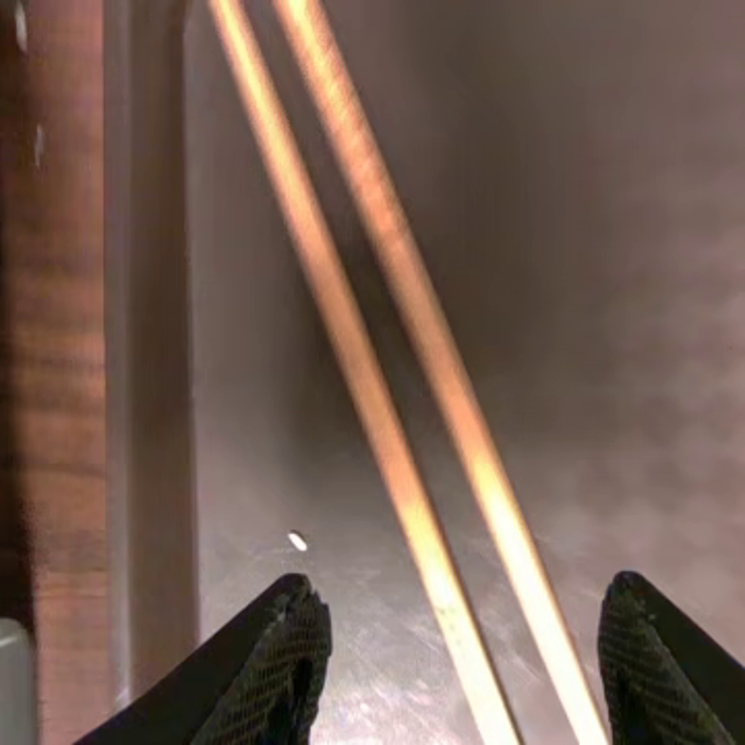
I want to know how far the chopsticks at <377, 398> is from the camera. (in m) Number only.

0.165

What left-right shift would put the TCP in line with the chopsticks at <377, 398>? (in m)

left by 0.018

